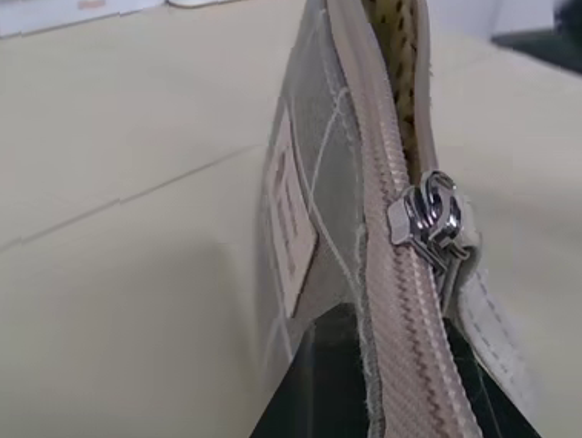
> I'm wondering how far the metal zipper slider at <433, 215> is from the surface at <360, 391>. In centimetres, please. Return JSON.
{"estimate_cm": 2.3}
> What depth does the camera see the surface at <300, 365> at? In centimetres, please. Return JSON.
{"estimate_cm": 7.1}
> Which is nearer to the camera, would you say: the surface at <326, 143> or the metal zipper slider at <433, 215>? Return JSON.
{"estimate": "metal zipper slider at <433, 215>"}
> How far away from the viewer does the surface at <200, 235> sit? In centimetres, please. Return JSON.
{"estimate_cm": 26.8}
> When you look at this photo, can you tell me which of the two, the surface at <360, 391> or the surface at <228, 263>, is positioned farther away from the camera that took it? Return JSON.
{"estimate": "surface at <228, 263>"}
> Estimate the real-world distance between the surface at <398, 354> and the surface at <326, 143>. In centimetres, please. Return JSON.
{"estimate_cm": 5.4}
